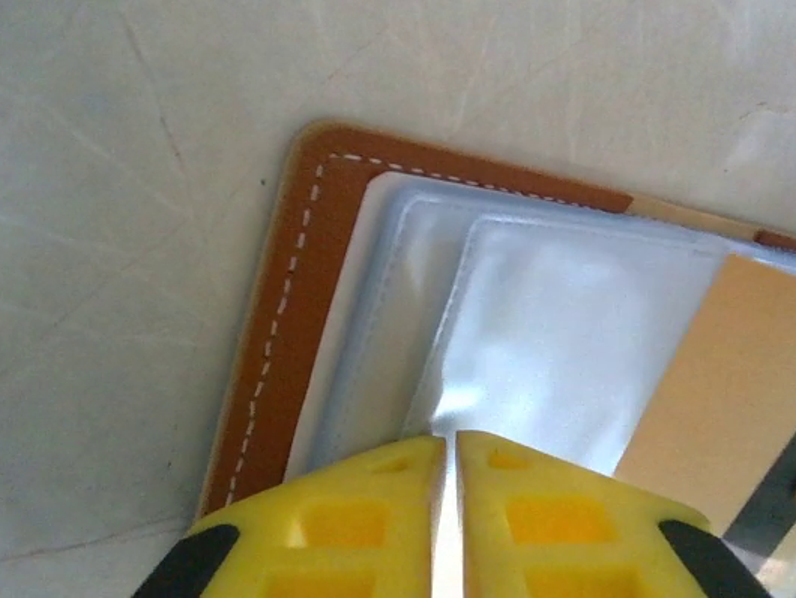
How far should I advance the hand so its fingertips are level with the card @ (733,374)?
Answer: 1.2 inches
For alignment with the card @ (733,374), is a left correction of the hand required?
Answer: no
